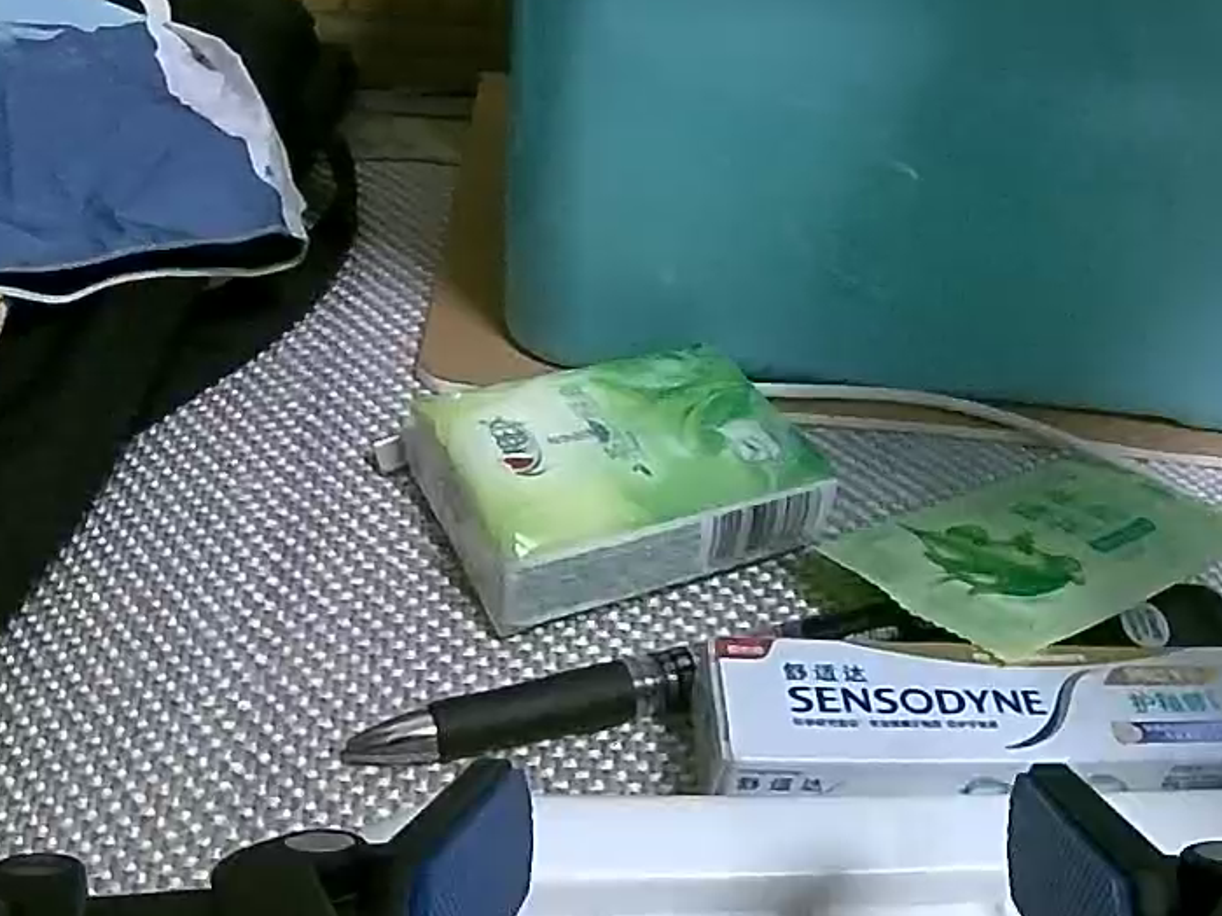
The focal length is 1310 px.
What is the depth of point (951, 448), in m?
0.323
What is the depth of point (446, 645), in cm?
24.7
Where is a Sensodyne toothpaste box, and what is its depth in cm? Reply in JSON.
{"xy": [1013, 710], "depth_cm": 22.8}
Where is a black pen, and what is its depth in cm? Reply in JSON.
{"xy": [523, 710], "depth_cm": 22.6}
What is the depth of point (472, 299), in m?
0.335
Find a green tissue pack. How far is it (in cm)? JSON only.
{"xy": [616, 479], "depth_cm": 25.5}
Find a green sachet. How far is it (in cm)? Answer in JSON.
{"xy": [1032, 551], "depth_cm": 27.5}
